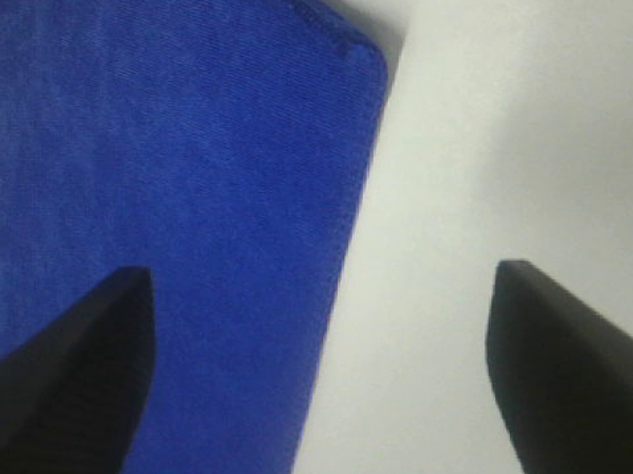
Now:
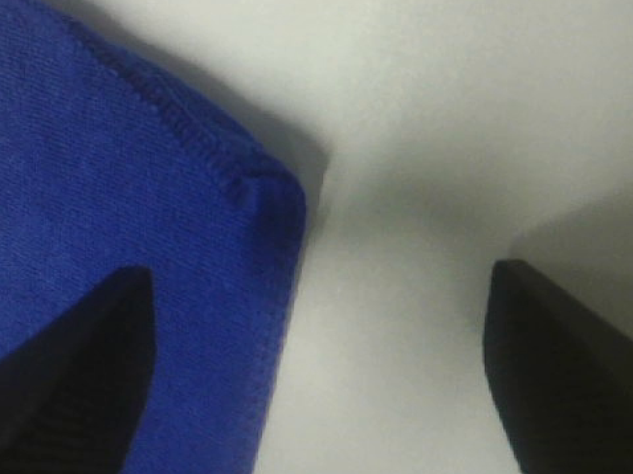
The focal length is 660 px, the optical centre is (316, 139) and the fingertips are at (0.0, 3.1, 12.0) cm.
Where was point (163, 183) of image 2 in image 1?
[289, 66]
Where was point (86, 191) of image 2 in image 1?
[236, 75]
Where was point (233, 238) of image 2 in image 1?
[336, 101]
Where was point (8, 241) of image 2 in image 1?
[178, 116]
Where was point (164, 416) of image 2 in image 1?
[282, 234]
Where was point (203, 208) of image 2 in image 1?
[316, 81]
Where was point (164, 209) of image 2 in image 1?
[289, 85]
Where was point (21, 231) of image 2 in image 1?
[188, 107]
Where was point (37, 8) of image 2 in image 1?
out of view
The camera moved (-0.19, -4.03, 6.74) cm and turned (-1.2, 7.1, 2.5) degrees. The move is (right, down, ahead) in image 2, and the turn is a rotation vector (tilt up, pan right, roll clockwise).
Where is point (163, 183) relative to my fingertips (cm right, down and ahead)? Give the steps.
Same point in image 1: (289, 66)
Lens distortion: small
With the camera's turn undone = (289, 66) rotated by (1.2, -7.1, -2.5) degrees = (203, 54)
Disparity in y = 54 − 183 = -129 px
Pixels from centre = 54 − 139 = -85 px
Depth = (focal length × move down − pixels from centre × move ahead) ÷ disparity = (660 × (-4.03) − (-85) × 6.74) ÷ (-129) = (-2659.8 − (-572.9)) ÷ (-129) = -2086.9 ÷ (-129) = 16.2 cm
Right of the camera = (x − centre x) × depth ÷ focal length = (163 − 316) × 16.2 ÷ 660 = -3.8 cm
Down from the camera = (y − centre y) × depth ÷ focal length = (183 − 139) × 16.2 ÷ 660 = 1.1 cm
Offset = (right, down, depth) − fingertips = (-3.8, 1.1, 16.2) − (0.0, 3.1, 12.0) = (-3.8, -2.0, 4.2) cm
Between the fingers? no
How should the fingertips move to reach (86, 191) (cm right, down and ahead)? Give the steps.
Same point in image 1: (236, 75)
Lens distortion: small
With the camera's turn undone = (236, 75) rotated by (1.2, -7.1, -2.5) degrees = (148, 65)
Disparity in y = 65 − 191 = -126 px
Pixels from centre = 65 − 139 = -74 px
Depth = (focal length × move down − pixels from centre × move ahead) ÷ disparity = (660 × (-4.03) − (-74) × 6.74) ÷ (-126) = (-2659.8 − (-498.76)) ÷ (-126) = -2161.04 ÷ (-126) = 17.2 cm
Right of the camera = (x − centre x) × depth ÷ focal length = (86 − 316) × 17.2 ÷ 660 = -6.0 cm
Down from the camera = (y − centre y) × depth ÷ focal length = (191 − 139) × 17.2 ÷ 660 = 1.4 cm
Offset = (right, down, depth) − fingertips = (-6.0, 1.4, 17.2) − (0.0, 3.1, 12.0) = (-6.0, -1.7, 5.2) cm
Between the fingers? no
